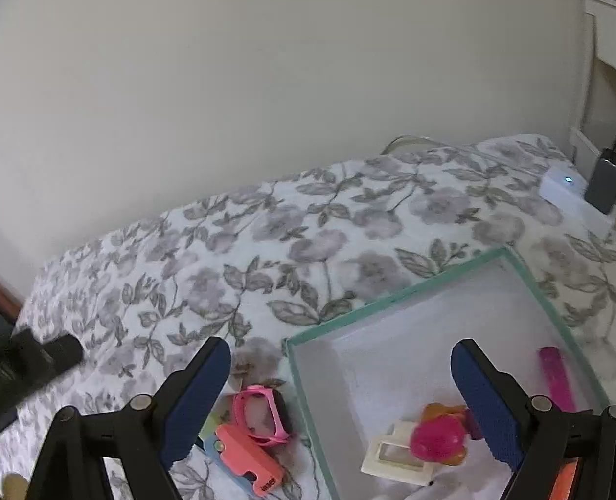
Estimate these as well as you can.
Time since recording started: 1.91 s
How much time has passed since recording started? 1.91 s
Let me know the depth of the green-rimmed tray near column 411, row 290. About 10.2 in
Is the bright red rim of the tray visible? The rim is green, not red
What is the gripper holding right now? The gripper does not appear to be holding anything.
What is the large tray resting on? A floral-patterned cloth
Estimate depth: the surface at column 397, row 424. About 7.4 in
How much is the distance from the green-rimmed tray near column 411, row 290 to the surface at column 397, row 424? About 4.7 in
